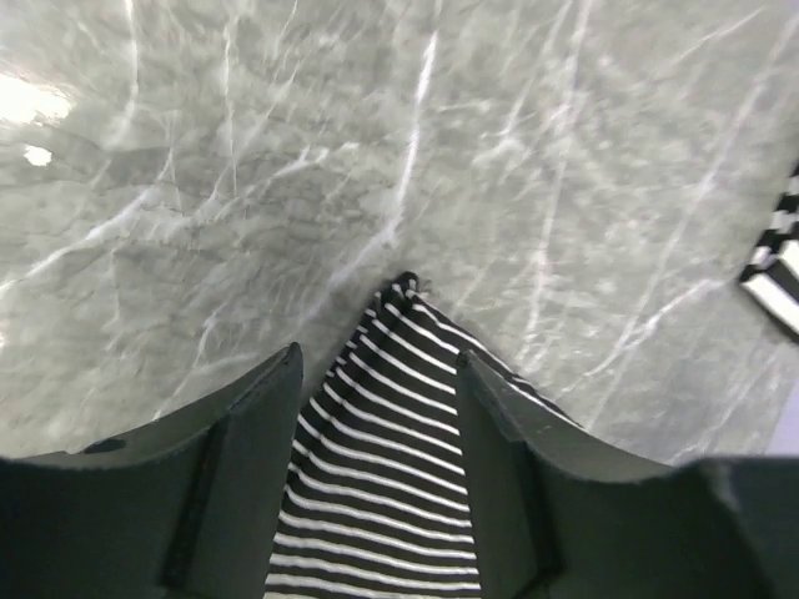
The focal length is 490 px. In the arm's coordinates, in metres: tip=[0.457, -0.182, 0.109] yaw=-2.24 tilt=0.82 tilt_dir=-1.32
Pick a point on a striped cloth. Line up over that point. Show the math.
Striped cloth: pixel (376, 524)
Going straight down, the gripper lands at: (275, 296)
Offset right in the picture ≈ 0.050 m
Offset up in the picture ≈ -0.143 m
Picture right, in the arm's axes = (cos(yaw), sin(yaw)) = (cos(-2.24), sin(-2.24)) = (-0.620, -0.784)
Picture up, in the arm's axes = (-sin(yaw), cos(yaw)) = (0.784, -0.620)
Move = offset right * picture right + offset up * picture up = 0.050 * (-0.620, -0.784) + (-0.143) * (0.784, -0.620) = (-0.143, 0.049) m
Goal = tip + move = (0.457, -0.182) + (-0.143, 0.049) = (0.314, -0.133) m
Distance to move = sqrt((-0.143)^2 + 0.049^2) = 0.151 m
Lined up already (within 0.02 m)? 0.151 >= 0.02, so no
